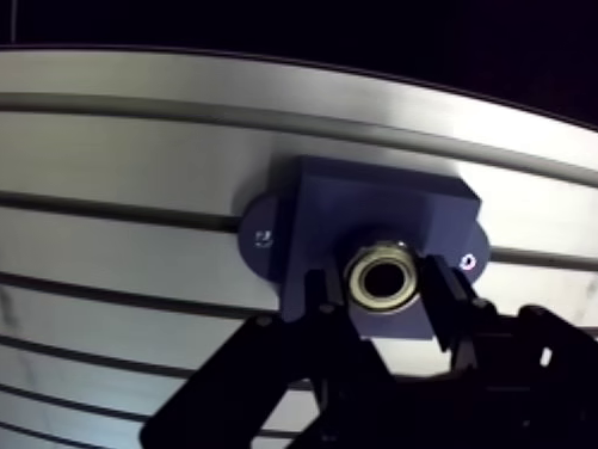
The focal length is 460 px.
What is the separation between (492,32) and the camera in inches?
6.89

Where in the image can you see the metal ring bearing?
(384, 275)

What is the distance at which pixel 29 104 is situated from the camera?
180mm

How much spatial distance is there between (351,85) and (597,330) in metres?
0.230

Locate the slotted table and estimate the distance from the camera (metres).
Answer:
[98,155], 0.189 metres

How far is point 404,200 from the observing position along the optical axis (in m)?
0.177

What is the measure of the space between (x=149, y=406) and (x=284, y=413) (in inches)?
3.38

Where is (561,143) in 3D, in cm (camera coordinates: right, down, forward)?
(12.6, -3.9, 19.1)

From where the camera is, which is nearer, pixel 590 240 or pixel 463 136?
pixel 463 136

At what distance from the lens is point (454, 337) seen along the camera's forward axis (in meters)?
0.137

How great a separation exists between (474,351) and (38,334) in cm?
23.9

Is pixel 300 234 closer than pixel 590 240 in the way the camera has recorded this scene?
Yes

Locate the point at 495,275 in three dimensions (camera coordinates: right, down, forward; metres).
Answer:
(0.104, 0.027, 0.225)

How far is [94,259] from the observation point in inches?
8.37

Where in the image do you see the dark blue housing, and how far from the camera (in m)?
(384,221), 0.180 m

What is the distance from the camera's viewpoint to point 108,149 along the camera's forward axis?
0.188m

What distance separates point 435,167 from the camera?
196 millimetres

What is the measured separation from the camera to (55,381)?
9.99 inches

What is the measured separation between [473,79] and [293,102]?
0.080 meters

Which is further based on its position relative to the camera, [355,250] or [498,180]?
[498,180]
